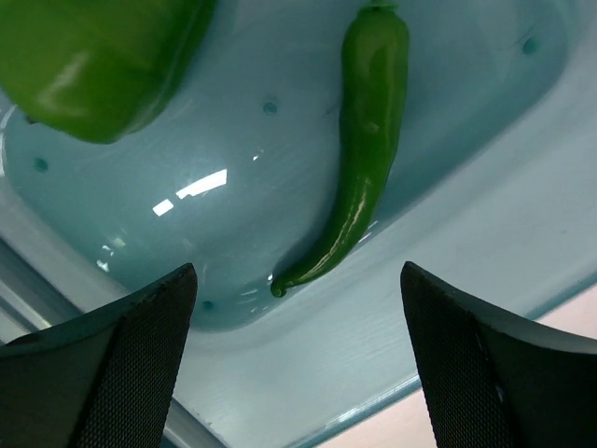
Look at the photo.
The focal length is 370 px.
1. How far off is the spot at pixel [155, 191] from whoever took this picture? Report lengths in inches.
8.1 inches
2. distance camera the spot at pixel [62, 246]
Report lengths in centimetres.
22.0 centimetres
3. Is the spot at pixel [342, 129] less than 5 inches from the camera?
No
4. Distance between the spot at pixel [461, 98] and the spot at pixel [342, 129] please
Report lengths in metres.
0.064 metres
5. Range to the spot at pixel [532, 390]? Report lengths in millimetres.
65 millimetres
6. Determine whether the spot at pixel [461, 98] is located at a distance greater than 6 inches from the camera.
Yes
